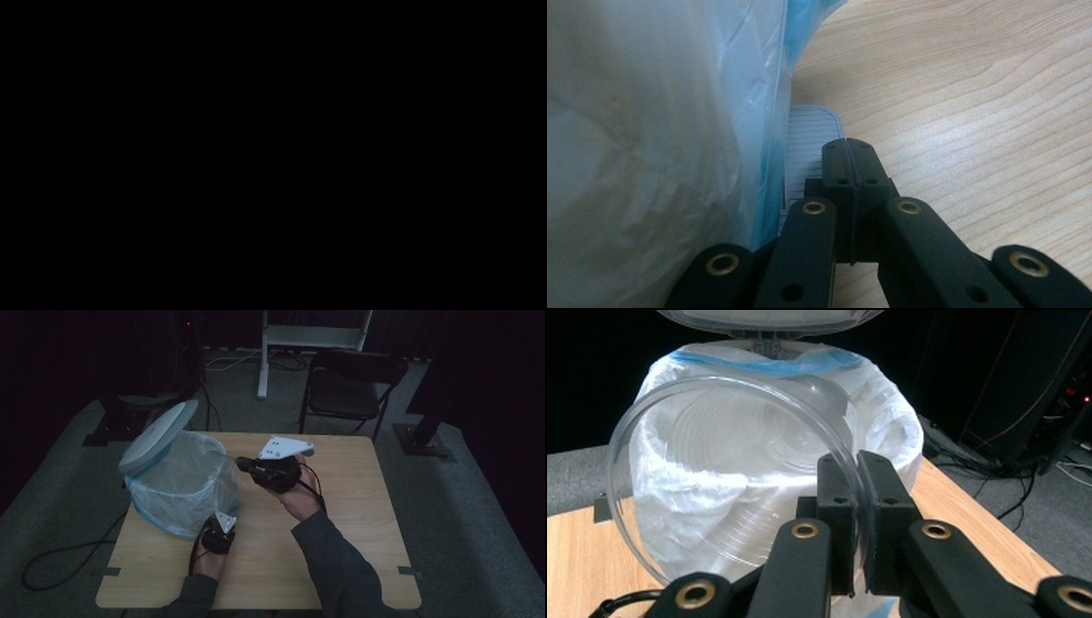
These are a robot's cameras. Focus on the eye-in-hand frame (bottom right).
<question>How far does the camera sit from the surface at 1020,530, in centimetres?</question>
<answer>approx. 135.2 centimetres</answer>
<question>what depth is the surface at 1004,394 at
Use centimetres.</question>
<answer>approx. 138.2 centimetres</answer>
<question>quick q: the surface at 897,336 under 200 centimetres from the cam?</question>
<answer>yes</answer>
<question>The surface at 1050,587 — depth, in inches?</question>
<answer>approx. 2.2 inches</answer>
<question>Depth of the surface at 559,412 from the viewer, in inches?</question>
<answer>approx. 43.1 inches</answer>
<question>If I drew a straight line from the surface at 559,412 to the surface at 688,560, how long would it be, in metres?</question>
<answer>approx. 1.224 metres</answer>
